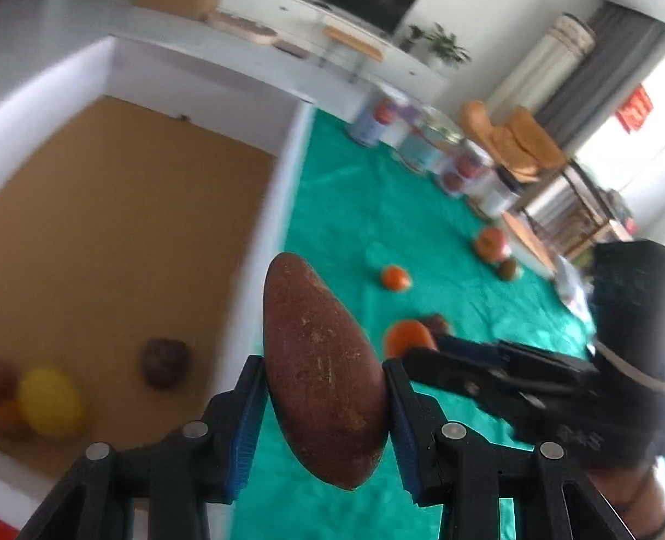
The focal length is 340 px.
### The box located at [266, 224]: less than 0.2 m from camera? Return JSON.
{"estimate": false}

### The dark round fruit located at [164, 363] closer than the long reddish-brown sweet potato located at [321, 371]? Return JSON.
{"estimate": false}

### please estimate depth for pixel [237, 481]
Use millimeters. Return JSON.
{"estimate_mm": 66}

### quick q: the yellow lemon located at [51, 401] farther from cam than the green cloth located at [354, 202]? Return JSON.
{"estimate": false}

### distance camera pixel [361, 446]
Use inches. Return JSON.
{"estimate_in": 3.5}

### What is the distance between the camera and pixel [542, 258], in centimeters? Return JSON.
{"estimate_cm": 73.0}

